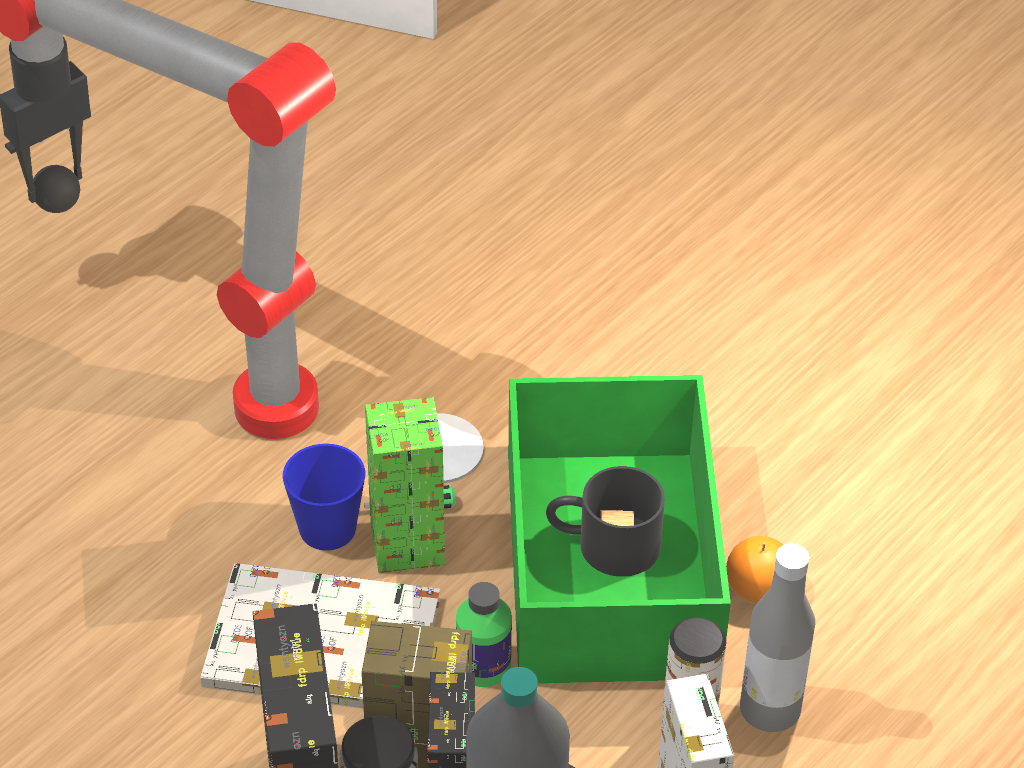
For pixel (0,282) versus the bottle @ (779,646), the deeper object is pixel (0,282).
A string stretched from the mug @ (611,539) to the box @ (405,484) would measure 0.22 m.
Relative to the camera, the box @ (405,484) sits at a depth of 2.40 m.
